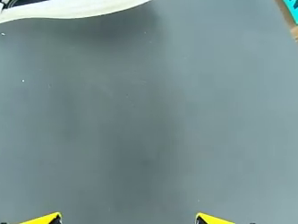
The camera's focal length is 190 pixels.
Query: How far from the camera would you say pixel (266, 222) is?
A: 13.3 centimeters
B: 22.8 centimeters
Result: B: 22.8 centimeters
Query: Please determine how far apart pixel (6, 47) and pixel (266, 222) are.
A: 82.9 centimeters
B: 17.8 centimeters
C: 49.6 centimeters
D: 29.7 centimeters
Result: C: 49.6 centimeters
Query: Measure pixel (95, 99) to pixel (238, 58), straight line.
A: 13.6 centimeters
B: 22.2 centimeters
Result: B: 22.2 centimeters
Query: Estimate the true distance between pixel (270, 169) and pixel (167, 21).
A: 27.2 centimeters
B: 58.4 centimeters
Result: A: 27.2 centimeters
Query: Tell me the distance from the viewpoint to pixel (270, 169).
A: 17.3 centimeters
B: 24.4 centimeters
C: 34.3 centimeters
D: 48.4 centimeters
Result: B: 24.4 centimeters
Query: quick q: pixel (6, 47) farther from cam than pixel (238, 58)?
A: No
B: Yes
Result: A: No
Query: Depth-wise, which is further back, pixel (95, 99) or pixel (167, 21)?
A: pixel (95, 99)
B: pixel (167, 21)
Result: B: pixel (167, 21)
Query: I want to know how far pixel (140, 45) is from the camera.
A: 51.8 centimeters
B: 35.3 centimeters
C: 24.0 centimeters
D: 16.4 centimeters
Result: C: 24.0 centimeters
